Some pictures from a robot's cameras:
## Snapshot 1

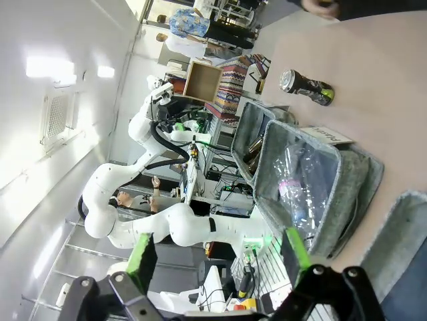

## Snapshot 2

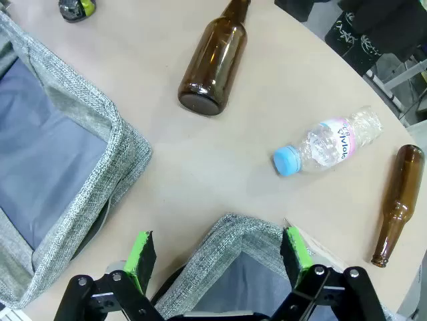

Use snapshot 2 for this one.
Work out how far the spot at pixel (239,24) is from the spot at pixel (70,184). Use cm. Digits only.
27.6
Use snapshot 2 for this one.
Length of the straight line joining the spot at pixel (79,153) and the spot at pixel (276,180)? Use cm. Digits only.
23.4
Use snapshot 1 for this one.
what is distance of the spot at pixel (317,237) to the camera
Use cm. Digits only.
36.2
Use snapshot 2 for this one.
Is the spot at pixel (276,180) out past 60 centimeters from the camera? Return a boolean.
False
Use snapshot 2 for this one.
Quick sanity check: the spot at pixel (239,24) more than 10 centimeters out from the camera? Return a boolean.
True
